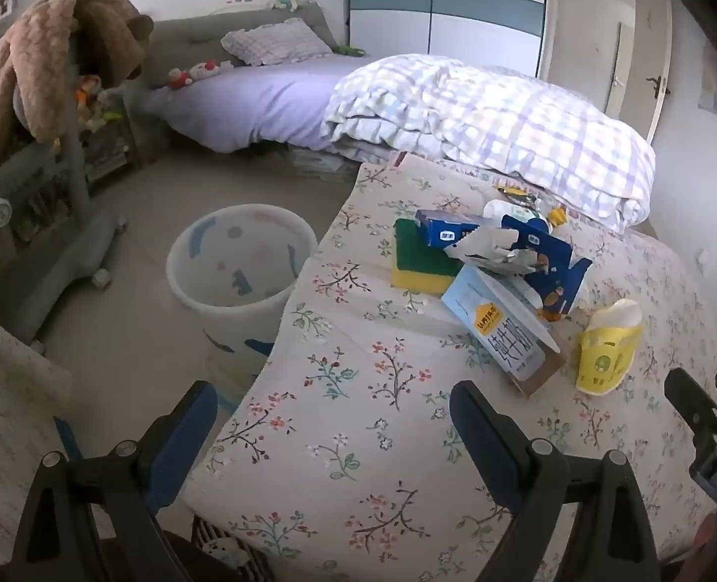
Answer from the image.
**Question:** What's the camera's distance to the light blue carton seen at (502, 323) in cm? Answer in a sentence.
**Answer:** From where the picture was taken, the light blue carton seen at (502, 323) is about 22.7 cm away.

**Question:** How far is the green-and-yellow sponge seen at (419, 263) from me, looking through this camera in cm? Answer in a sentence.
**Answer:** The green-and-yellow sponge seen at (419, 263) has a depth from the camera of 27.8 cm.

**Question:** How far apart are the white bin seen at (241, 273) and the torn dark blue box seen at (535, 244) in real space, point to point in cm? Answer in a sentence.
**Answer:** The straight-line distance between the white bin seen at (241, 273) and the torn dark blue box seen at (535, 244) is 42.2 cm.

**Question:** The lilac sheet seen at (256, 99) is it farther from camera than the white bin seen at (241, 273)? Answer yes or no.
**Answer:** Yes

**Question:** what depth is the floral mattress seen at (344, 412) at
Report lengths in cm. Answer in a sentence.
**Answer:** From where the picture was taken, the floral mattress seen at (344, 412) is about 20.9 cm away.

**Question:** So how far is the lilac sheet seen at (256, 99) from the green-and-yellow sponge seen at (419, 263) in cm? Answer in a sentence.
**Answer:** A string stretched from the lilac sheet seen at (256, 99) to the green-and-yellow sponge seen at (419, 263) would measure 84.0 cm.

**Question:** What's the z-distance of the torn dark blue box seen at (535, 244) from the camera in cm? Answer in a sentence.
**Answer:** Seen from the camera, the torn dark blue box seen at (535, 244) lies at a depth of 26.7 cm.

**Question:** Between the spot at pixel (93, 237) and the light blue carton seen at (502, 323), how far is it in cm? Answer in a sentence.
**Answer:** The direct distance between the light blue carton seen at (502, 323) and the spot at pixel (93, 237) works out to 103.6 cm.

